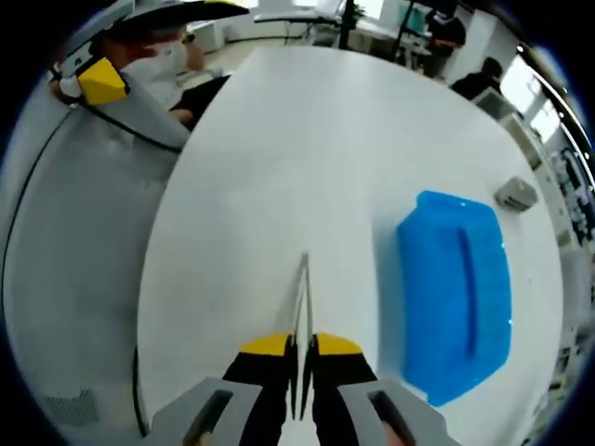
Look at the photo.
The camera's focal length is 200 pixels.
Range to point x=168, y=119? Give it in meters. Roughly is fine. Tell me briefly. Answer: From where the picture was taken, point x=168, y=119 is about 0.18 meters away.
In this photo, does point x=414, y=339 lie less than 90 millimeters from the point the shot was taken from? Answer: no
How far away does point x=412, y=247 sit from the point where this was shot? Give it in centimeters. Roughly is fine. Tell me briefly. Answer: Point x=412, y=247 appears at a camera distance of 15 centimeters.
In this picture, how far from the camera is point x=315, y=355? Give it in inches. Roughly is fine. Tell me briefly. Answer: In camera coordinates, point x=315, y=355 has a depth of 3 inches.
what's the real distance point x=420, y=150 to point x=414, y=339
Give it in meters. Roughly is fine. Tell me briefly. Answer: The direct distance between point x=420, y=150 and point x=414, y=339 works out to 0.25 meters.
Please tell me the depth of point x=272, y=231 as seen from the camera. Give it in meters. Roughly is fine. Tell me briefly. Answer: Seen from the camera, point x=272, y=231 lies at a depth of 0.17 meters.
